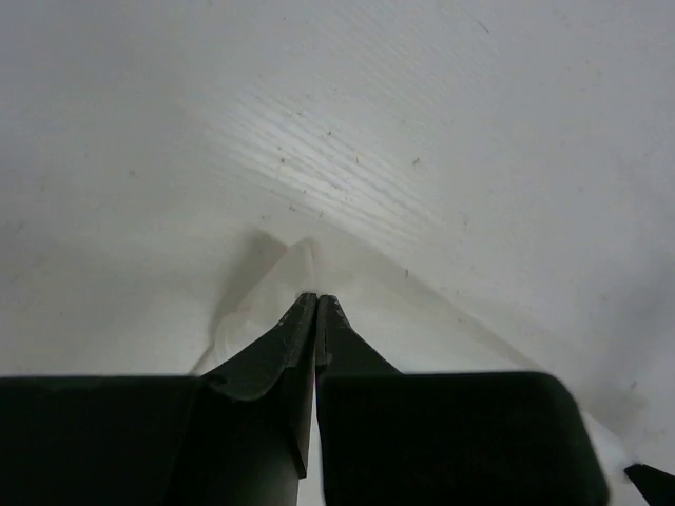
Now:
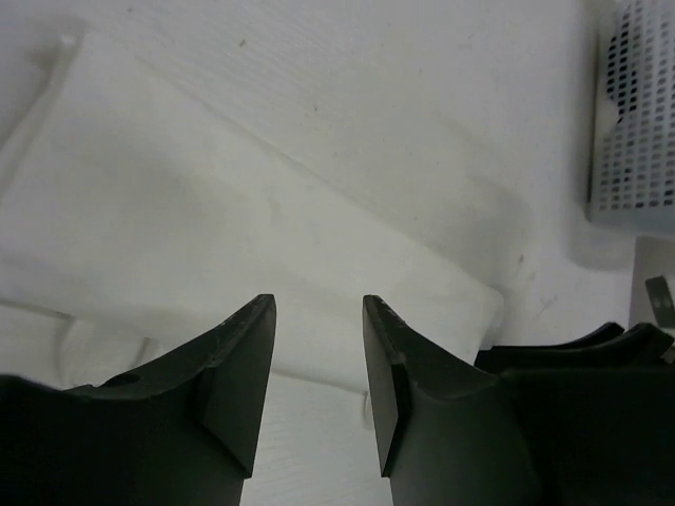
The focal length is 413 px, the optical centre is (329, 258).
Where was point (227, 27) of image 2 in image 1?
[407, 147]
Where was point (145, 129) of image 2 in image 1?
[313, 236]
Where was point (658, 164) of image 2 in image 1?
out of view
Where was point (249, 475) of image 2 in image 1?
on the gripper
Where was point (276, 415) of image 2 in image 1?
hidden
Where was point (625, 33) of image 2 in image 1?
out of view
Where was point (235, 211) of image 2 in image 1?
[368, 312]
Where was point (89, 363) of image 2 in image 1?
hidden
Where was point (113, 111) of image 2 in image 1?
[292, 219]
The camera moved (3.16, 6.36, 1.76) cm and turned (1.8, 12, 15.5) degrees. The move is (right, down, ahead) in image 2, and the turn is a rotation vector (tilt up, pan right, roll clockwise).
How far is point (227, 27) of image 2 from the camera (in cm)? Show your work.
Match in image 1: (407, 147)
Lens distortion: small
With the camera's turn undone = (407, 147) rotated by (-1.8, -12, -15.5) degrees = (290, 157)
Disparity in y = 157 - 27 = 130 px
Pixels from centre = 157 - 258 = -101 px
Depth = (focal length * move down - pixels from centre * move ahead) / disparity = (413 * 6.36 - (-101) * 1.76) / 130 = (2626.68 - (-177.76)) / 130 = 2804.44 / 130 = 21.6 cm
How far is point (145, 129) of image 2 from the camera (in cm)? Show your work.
Match in image 1: (313, 236)
Lens distortion: small
With the camera's turn undone = (313, 236) rotated by (-1.8, -12, -15.5) degrees = (222, 266)
Disparity in y = 266 - 129 = 137 px
Pixels from centre = 266 - 258 = 8 px
Depth = (focal length * move down - pixels from centre * move ahead) / disparity = (413 * 6.36 - 8 * 1.76) / 137 = (2626.68 - 14.08) / 137 = 2612.6 / 137 = 19.1 cm
